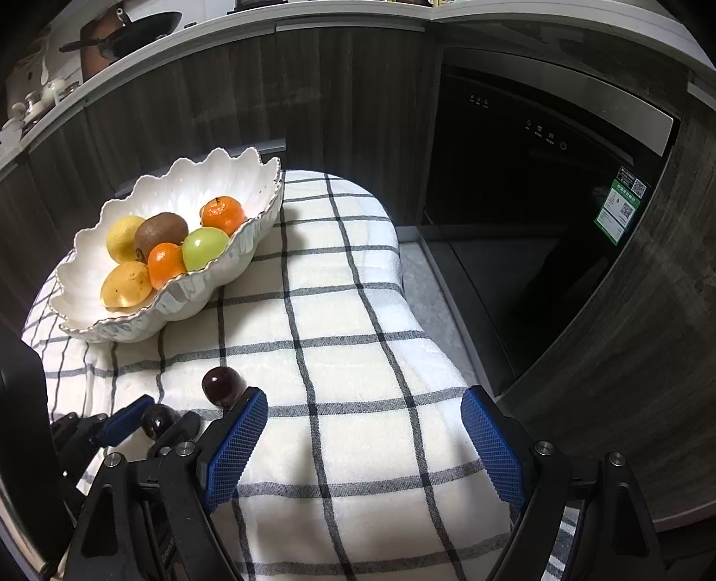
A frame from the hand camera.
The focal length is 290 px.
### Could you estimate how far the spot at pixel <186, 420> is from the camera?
The spot at pixel <186, 420> sits about 146 millimetres away.

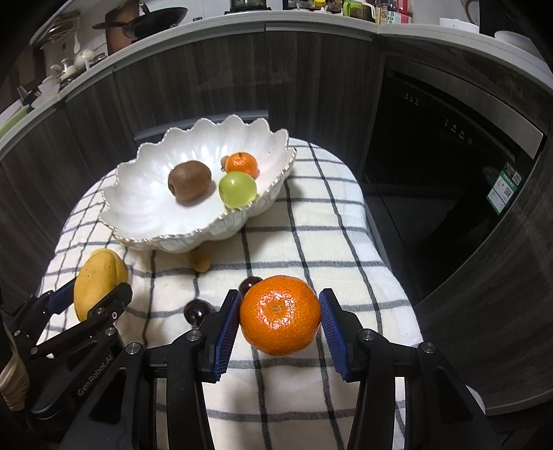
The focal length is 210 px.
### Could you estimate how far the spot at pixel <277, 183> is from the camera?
The spot at pixel <277, 183> sits about 207 millimetres away.

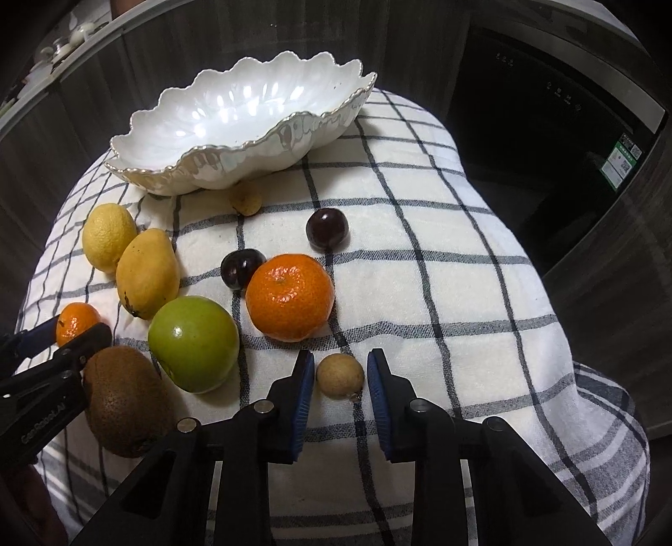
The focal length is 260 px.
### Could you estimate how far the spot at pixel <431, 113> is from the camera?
The spot at pixel <431, 113> sits about 674 millimetres away.

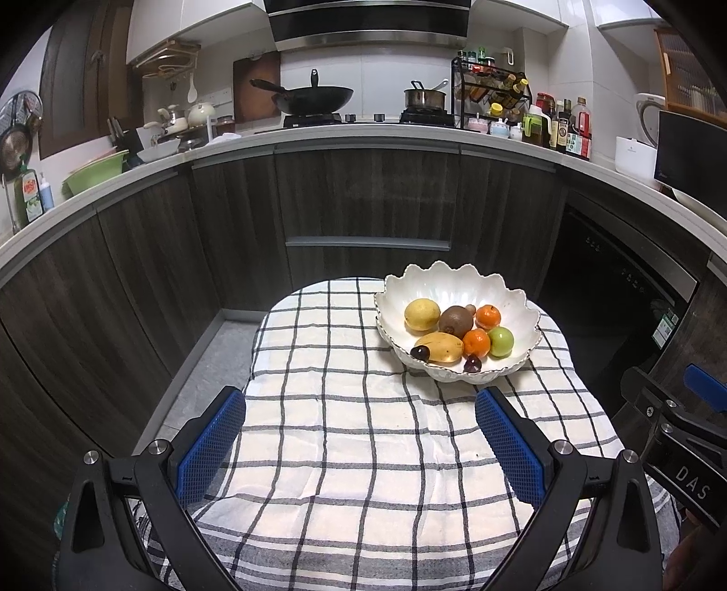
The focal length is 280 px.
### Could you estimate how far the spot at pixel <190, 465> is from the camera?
The spot at pixel <190, 465> sits about 62 millimetres away.

